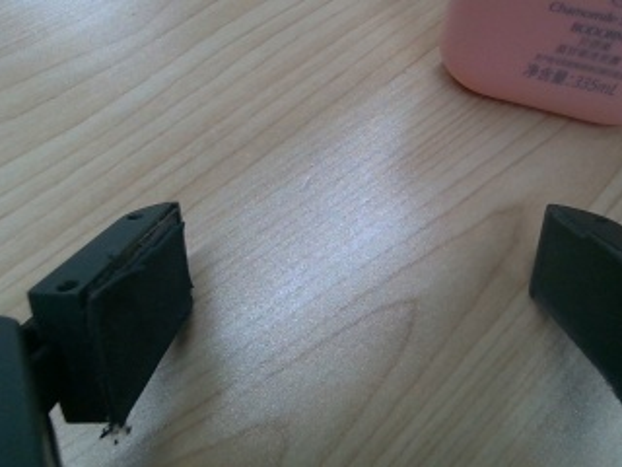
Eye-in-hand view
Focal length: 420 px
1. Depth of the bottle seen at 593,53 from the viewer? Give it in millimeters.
95 mm.
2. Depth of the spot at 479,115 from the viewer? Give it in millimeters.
122 mm.
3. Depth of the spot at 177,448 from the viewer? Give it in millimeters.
88 mm.
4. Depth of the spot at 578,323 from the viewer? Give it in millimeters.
76 mm.
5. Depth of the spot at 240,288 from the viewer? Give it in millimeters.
102 mm.
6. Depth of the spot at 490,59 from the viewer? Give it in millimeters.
107 mm.
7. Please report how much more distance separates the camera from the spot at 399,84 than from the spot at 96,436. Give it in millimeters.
38 mm.
